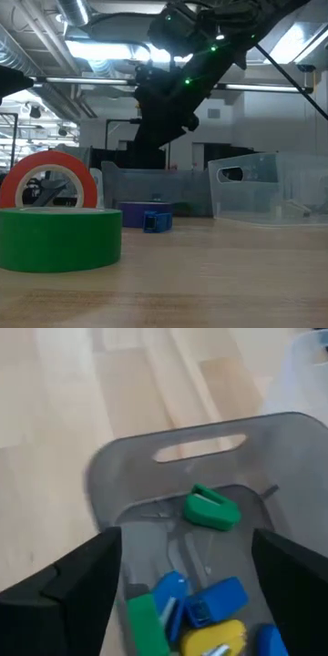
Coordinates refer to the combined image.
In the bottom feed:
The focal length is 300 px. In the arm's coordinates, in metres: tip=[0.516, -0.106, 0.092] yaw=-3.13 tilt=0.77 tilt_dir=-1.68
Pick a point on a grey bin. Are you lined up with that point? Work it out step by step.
Grey bin: at (272, 436)
Going straight down, the gripper lands at: (165, 573)
Gap right in the image ≈ 0.061 m
Gap up in the image ≈ 0.076 m
Image right, in the arm's axes = (cos(yaw), sin(yaw)) = (cos(-3.13), sin(-3.13)) = (-1.000, -0.012)
Image up, in the arm's axes = (-sin(yaw), cos(yaw)) = (0.012, -1.000)
Move = gap right × image right + gap up × image up = 0.061 × (-1.000, -0.012) + 0.076 × (0.012, -1.000) = (-0.060, -0.077) m
Goal = tip + move = (0.516, -0.106) + (-0.060, -0.077) = (0.456, -0.183) m
Distance to move = √((-0.060)² + (-0.077)²) = 0.098 m
Lined up (within 0.02 m)? 0.098 ≥ 0.02, so no
